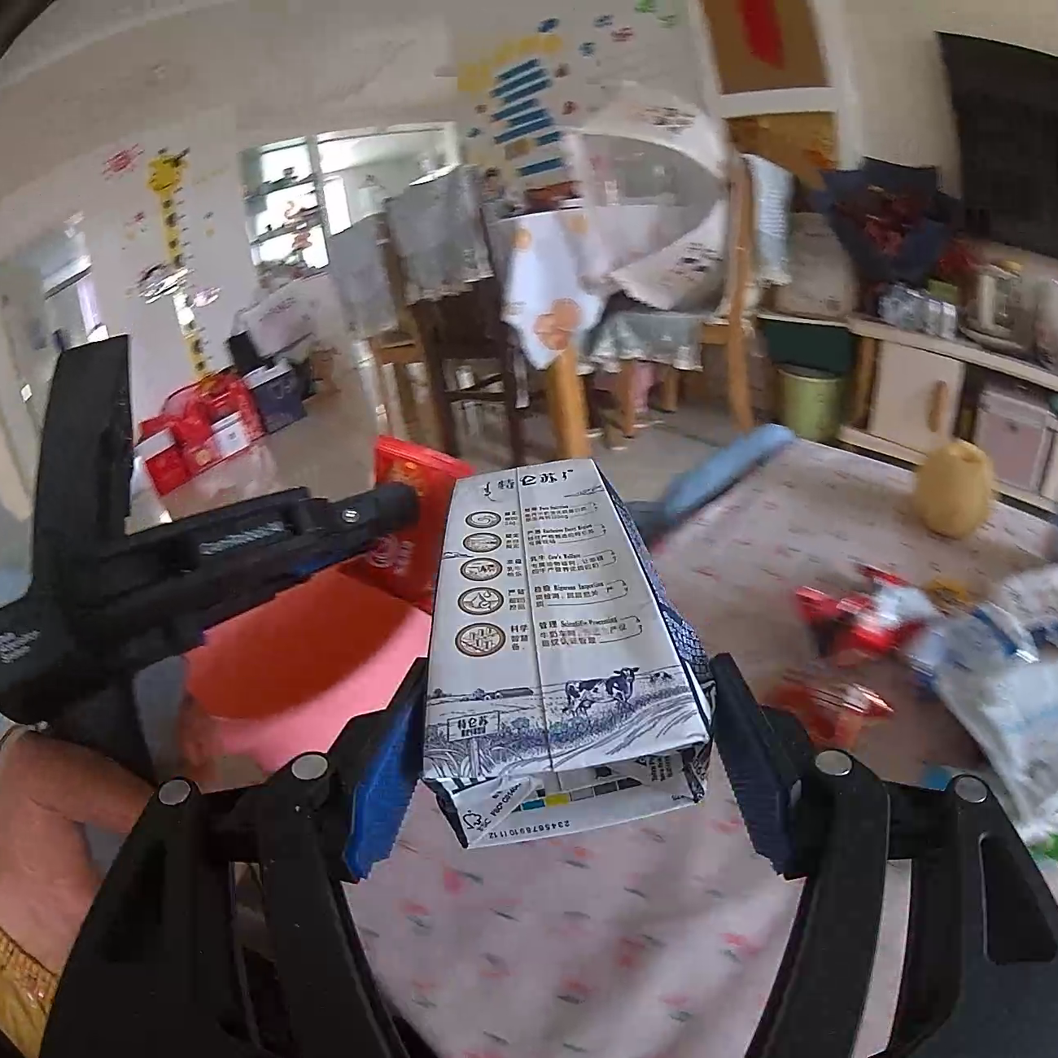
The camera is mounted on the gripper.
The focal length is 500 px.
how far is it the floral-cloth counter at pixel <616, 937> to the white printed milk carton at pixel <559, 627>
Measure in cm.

15.5

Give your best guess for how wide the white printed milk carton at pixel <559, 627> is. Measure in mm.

57

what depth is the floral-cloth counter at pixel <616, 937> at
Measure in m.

0.160

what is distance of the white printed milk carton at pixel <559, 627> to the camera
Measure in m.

0.111

